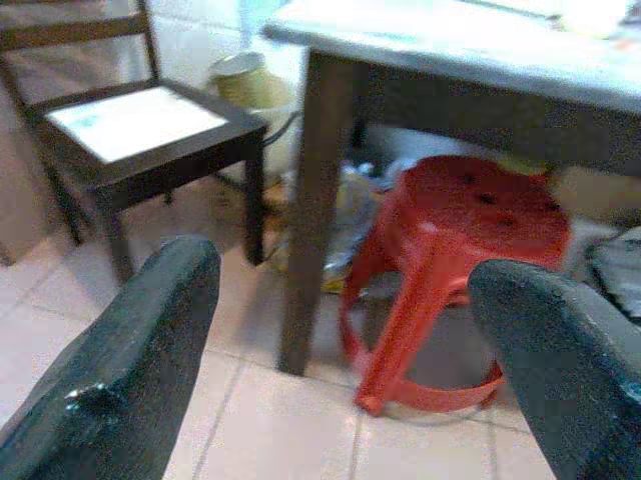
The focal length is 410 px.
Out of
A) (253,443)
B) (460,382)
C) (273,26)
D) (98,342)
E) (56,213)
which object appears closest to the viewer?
(98,342)

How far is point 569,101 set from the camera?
412mm

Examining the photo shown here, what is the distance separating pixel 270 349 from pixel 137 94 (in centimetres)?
64.0

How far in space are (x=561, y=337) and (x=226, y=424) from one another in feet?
2.75

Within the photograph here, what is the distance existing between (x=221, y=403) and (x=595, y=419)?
0.85 metres

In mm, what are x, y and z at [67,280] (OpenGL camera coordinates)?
(-614, -104, -970)

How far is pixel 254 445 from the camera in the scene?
77.6cm

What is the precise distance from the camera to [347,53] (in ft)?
1.32

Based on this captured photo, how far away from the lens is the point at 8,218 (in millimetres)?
941

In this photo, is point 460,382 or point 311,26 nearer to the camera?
point 311,26

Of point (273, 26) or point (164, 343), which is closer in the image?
point (164, 343)

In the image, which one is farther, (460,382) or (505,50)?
(460,382)

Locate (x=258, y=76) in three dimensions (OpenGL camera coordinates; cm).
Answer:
(-16.2, 40.1, -101.3)

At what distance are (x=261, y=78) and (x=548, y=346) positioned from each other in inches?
41.74

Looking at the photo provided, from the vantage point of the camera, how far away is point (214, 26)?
1083mm

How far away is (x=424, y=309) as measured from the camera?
2.055ft

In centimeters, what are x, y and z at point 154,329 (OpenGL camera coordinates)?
(-2.7, -1.5, -6.5)

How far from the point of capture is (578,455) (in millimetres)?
67

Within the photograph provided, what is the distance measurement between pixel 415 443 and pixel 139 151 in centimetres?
77.5

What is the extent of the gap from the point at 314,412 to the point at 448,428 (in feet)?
0.92

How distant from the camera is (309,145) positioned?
504mm

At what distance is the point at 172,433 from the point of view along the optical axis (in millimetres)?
74

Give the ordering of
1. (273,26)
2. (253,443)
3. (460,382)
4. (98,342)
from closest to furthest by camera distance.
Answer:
(98,342)
(273,26)
(253,443)
(460,382)
